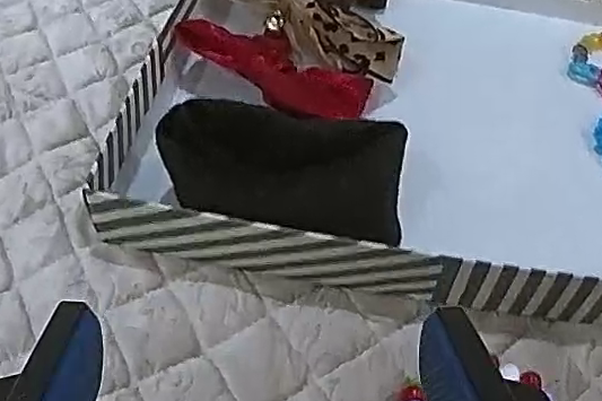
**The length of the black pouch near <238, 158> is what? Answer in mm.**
97 millimetres

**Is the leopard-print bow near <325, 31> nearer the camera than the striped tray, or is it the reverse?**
the striped tray

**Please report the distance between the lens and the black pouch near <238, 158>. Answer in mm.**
281 millimetres

